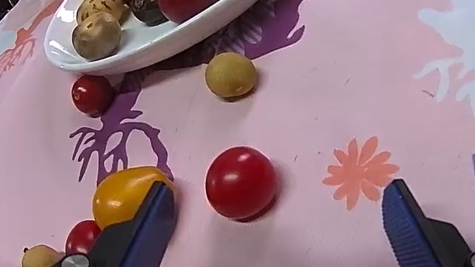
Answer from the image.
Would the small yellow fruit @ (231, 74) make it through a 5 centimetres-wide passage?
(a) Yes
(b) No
a
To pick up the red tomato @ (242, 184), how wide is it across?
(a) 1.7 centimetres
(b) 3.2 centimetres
b
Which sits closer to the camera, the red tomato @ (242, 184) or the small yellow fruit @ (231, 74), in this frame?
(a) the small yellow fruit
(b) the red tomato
b
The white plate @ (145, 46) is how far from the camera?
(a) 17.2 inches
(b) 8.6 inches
b
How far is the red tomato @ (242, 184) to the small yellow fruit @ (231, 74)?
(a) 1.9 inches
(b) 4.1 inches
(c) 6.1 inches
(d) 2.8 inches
d
